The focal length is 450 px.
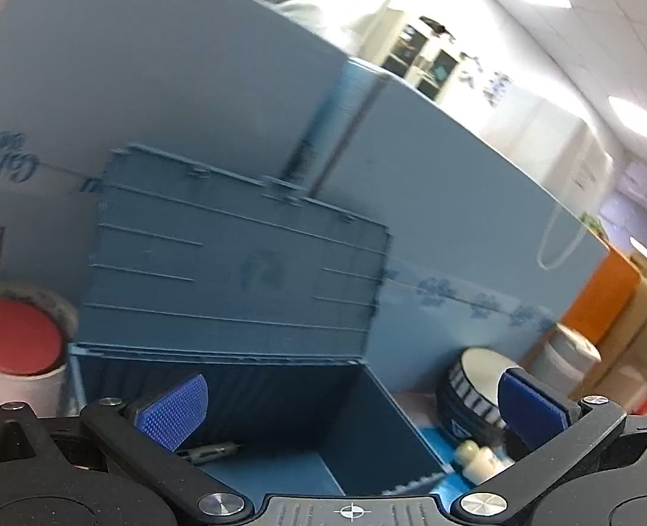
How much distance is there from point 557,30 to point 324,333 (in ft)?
14.69

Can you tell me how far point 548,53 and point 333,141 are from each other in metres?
5.11

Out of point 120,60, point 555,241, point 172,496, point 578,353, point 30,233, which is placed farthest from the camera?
point 578,353

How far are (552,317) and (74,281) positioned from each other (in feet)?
1.86

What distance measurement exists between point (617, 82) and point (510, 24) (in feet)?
4.15

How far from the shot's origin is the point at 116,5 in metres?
0.20

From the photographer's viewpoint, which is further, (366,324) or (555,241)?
(555,241)

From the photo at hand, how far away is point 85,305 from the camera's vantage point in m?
0.19

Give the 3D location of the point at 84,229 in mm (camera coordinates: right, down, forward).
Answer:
(-158, -22, 265)

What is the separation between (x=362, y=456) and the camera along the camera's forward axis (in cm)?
31.1

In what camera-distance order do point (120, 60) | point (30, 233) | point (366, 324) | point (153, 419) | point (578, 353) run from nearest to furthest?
point (153, 419) → point (120, 60) → point (30, 233) → point (366, 324) → point (578, 353)

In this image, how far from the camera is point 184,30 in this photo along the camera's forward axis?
22.1cm

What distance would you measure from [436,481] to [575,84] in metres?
5.57

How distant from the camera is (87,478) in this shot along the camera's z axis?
0.206ft

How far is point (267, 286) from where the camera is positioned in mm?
261

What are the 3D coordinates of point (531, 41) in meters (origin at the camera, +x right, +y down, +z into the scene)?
(2.198, -2.408, 4.026)

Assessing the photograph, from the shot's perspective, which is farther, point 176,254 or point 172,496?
point 176,254

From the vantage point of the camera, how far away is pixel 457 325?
18.05 inches

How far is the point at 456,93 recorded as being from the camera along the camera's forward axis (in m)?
4.07

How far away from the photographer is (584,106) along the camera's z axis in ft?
15.16

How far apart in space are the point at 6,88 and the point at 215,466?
27.5 cm

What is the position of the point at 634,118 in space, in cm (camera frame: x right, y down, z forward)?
(346.1, -165.3, 395.6)

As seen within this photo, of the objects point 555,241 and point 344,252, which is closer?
point 344,252
